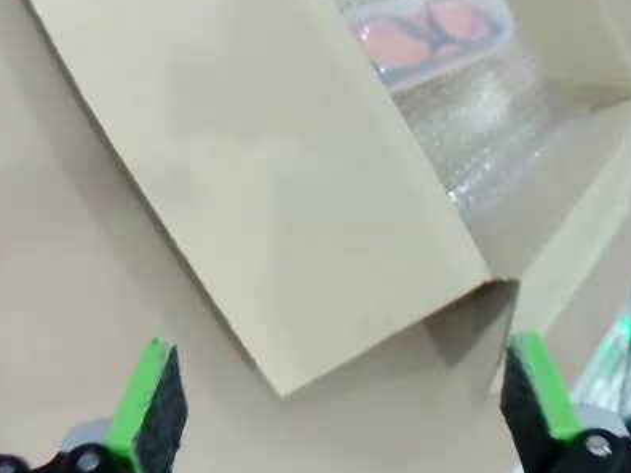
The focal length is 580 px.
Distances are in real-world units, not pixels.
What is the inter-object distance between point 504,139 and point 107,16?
311mm

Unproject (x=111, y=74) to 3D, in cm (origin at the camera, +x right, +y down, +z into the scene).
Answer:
(-10.2, -7.9, 26.7)

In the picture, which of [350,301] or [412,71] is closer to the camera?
[350,301]

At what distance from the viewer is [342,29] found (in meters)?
0.267

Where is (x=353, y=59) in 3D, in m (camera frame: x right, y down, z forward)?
(0.019, -0.085, 0.270)

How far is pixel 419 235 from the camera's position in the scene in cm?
28.9

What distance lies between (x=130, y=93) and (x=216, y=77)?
4.4 centimetres

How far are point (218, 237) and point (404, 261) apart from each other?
0.095 meters

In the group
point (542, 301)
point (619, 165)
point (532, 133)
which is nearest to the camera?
point (542, 301)

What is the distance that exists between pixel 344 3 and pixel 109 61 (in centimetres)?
18.5

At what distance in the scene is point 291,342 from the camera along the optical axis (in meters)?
0.299

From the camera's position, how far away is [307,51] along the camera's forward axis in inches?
10.54

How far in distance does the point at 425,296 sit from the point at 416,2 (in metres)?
0.242

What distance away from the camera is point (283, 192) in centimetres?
28.2

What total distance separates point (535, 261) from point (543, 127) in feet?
0.671

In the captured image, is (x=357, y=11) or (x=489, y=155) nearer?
(x=357, y=11)

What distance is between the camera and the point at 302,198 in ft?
0.929

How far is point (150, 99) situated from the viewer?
27.1 cm

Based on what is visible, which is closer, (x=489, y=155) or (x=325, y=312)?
(x=325, y=312)

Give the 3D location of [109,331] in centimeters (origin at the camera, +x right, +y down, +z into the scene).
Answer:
(-10.9, 5.2, 29.3)

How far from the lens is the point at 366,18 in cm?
38.7

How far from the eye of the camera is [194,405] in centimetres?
31.2

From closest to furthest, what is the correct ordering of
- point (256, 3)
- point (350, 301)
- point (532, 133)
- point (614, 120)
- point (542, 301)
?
point (256, 3) → point (350, 301) → point (542, 301) → point (614, 120) → point (532, 133)
